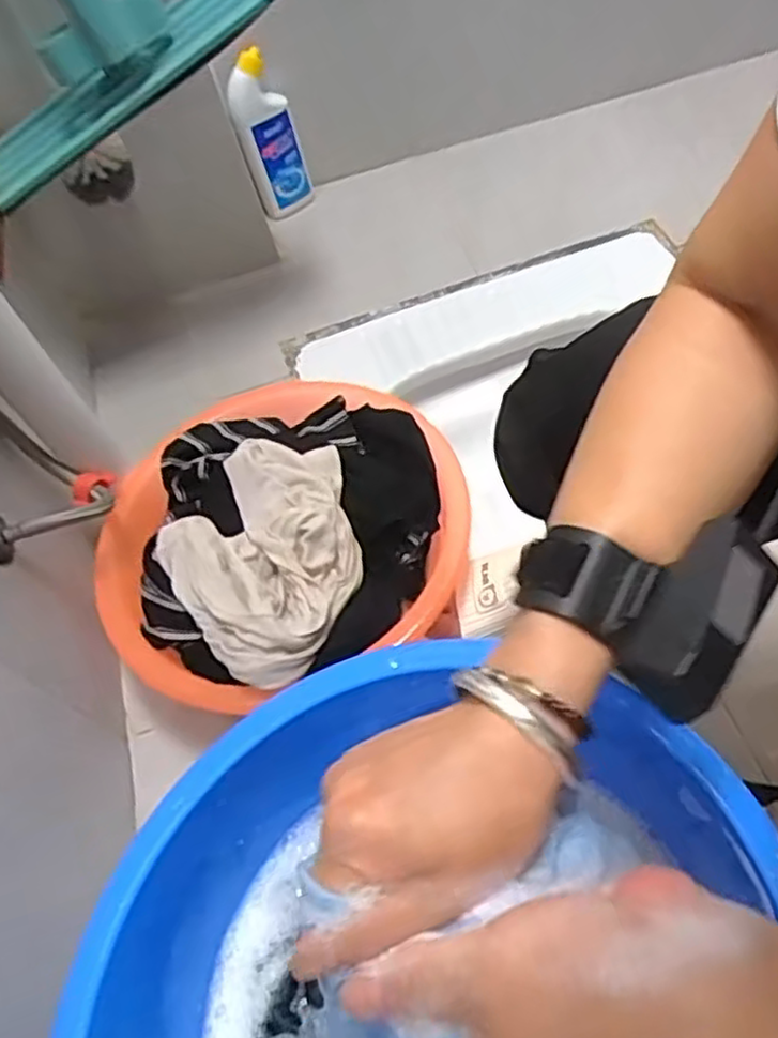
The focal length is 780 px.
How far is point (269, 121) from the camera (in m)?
1.089
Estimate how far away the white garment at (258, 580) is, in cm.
68.1
